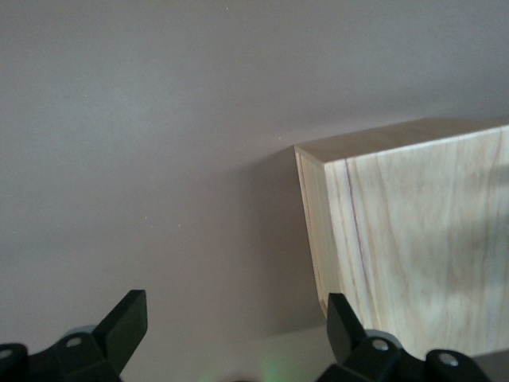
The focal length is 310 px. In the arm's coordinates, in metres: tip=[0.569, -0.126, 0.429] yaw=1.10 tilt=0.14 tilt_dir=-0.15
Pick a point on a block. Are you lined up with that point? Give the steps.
Block: pixel (406, 200)
Spot straight below the gripper: (240, 176)
Offset right in the image ≈ 0.213 m
Offset up in the image ≈ -0.002 m
Image right, in the arm's axes = (cos(yaw), sin(yaw)) = (cos(1.10), sin(1.10)) = (0.454, 0.891)
Image up, in the arm's axes = (-sin(yaw), cos(yaw)) = (-0.891, 0.454)
Move = offset right × image right + offset up × image up = 0.213 × (0.454, 0.891) + (-0.002) × (-0.891, 0.454) = (0.098, 0.189) m
Target = tip + move = (0.569, -0.126) + (0.098, 0.189) = (0.667, 0.063) m
Length of the move = √(0.098² + 0.189²) = 0.213 m
Lined up (within 0.02 m)? 0.213 ≥ 0.02, so no
